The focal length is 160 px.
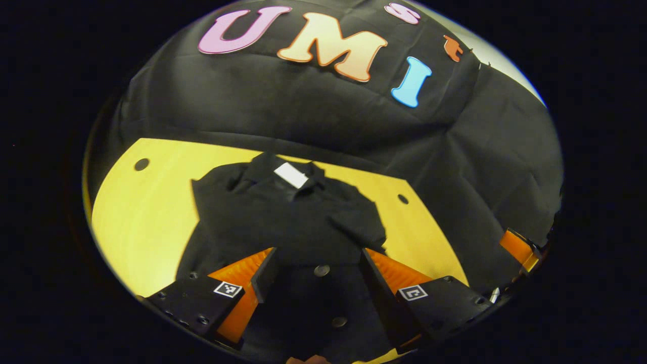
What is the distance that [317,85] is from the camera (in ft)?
1.505

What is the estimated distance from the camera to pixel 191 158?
303mm

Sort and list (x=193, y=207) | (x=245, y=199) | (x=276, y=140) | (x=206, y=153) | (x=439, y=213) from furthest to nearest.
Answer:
(x=439, y=213) → (x=276, y=140) → (x=206, y=153) → (x=245, y=199) → (x=193, y=207)

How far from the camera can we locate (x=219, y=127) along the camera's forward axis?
1.592 feet

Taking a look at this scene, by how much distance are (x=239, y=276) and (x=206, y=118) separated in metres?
0.631

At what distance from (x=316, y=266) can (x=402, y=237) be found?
25.6 cm

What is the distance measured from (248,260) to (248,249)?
0.111 meters

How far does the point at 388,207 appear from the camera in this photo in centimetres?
43.3

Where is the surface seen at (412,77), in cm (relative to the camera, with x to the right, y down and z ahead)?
(37.0, -50.4, 44.3)

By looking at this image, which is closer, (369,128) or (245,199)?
(245,199)

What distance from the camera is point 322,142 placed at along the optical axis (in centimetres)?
65.8

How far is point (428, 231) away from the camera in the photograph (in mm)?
405

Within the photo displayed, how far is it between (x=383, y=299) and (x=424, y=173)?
3.223 feet

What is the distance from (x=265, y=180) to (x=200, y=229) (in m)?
0.206

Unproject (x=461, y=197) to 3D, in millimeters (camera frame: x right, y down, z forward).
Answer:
(816, 94, 688)

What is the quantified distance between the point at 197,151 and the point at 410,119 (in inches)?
33.15

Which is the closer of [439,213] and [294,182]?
[294,182]

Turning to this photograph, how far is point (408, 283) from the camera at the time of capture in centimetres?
7.3

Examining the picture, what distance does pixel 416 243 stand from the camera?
34.8 centimetres

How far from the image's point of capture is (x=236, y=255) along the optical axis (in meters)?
0.181

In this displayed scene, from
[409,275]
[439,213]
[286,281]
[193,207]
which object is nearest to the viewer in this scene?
[409,275]

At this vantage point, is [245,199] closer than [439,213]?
Yes

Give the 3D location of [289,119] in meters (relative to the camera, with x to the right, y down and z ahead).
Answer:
(-0.128, -0.274, 0.548)
